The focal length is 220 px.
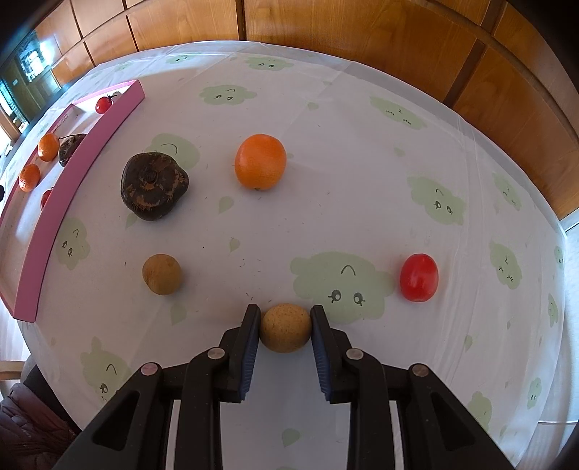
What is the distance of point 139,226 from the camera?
0.14 meters

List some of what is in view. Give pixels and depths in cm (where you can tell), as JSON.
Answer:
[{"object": "red tomato", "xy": [418, 276], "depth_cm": 11.6}, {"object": "dark brown fruit", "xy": [154, 190], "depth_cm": 12.5}, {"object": "tray", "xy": [72, 173]}, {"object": "white cloth", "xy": [344, 144], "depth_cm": 16.9}, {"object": "small tan round fruit", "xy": [285, 327], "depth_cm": 10.4}]

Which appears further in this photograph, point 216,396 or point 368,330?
point 368,330

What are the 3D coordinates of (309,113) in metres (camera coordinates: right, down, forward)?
(0.023, -0.131, 0.180)

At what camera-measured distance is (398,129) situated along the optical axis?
18.2 centimetres

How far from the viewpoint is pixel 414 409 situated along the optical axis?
49 millimetres

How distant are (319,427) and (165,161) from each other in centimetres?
19.8

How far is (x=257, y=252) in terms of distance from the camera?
13.6 cm

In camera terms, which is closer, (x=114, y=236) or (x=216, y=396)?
(x=216, y=396)

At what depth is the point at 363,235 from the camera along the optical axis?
14.3 cm

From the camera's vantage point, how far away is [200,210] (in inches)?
5.68

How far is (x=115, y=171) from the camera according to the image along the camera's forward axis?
0.509 feet

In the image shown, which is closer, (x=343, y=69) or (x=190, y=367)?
(x=190, y=367)

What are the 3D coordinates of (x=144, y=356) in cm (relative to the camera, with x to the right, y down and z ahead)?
(-8.9, 6.6, 10.9)

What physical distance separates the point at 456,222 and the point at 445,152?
0.09 metres

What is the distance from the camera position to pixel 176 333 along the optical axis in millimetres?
117

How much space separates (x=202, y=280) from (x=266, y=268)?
4.1cm

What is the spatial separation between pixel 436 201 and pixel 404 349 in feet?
0.41
